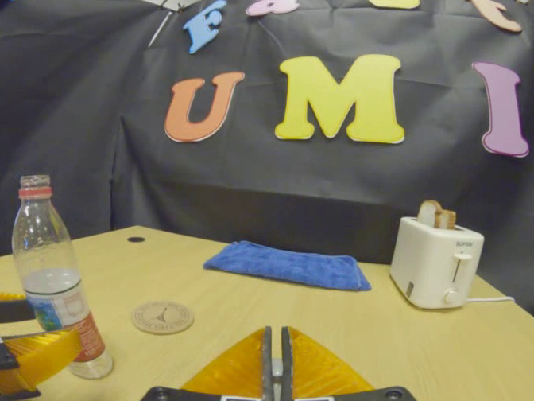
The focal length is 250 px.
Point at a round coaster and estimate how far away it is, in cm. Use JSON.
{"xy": [162, 317], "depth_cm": 31.1}
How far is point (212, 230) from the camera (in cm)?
78.2
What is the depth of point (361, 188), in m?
0.612
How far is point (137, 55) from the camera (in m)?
0.889
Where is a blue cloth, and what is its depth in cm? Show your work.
Position in the image: (314, 269)
Endpoints: (216, 254), (363, 275)
Span in the image = sqrt((363 - 216)**2 + (275 - 254)**2) = 148 px
True span ~ 34.8 cm
Depth = focal length * true span / span in the image = 250 * 34.8 / 148 = 58.8 cm
